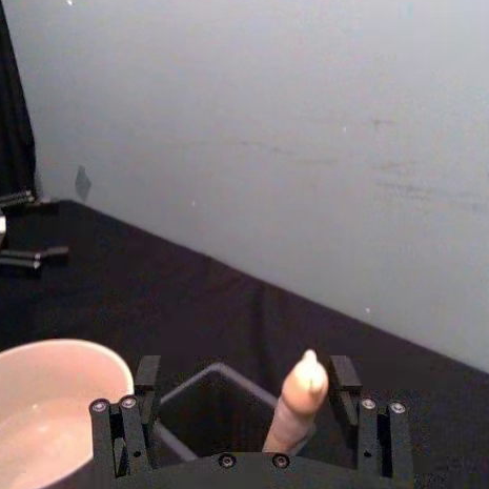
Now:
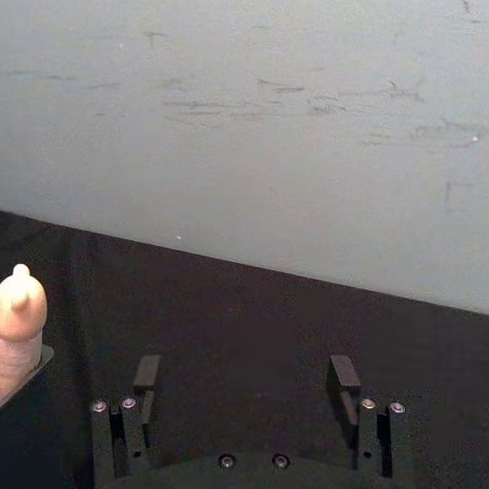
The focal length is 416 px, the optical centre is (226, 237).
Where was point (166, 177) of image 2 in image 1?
[366, 250]
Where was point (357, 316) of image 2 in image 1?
out of view
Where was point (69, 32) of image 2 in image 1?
[299, 114]
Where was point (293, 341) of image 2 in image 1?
out of view
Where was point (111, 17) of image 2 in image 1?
[341, 104]
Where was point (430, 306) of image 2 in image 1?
out of view
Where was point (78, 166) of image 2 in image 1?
[281, 227]
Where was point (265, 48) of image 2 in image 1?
out of view
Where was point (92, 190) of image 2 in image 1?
[289, 250]
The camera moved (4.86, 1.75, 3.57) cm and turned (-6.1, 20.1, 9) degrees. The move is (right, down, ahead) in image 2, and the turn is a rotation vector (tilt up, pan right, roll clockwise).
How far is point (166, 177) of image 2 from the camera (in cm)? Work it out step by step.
Match in image 1: (366, 250)
Lens distortion: small
Without the rotation = (366, 250) rotated by (6.1, -20.1, -9) degrees = (213, 196)
Disparity in x = 213 - 166 = 47 px
Pixels from centre = 213 - 226 = -13 px
Depth = (focal length * move right - pixels from centre * move ahead) / disparity = (416 * 4.86 - (-13) * 3.57) / 47 = (2021.76 - (-46.41)) / 47 = 2068.17 / 47 = 44.0 cm
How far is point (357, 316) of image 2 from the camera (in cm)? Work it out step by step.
Match in image 1: out of view, so can't triangulate
Depth ≈ 36.7 cm
